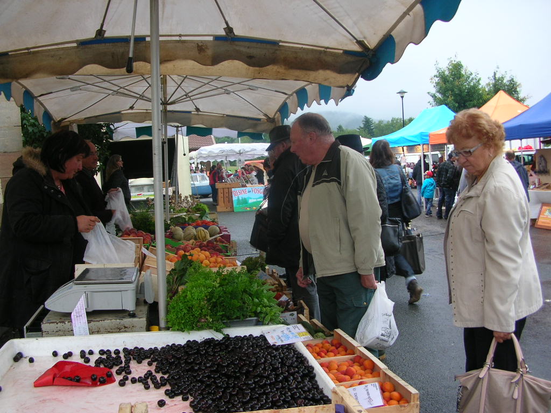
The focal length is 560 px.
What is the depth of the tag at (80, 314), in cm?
257.0
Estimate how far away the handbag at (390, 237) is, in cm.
520.0
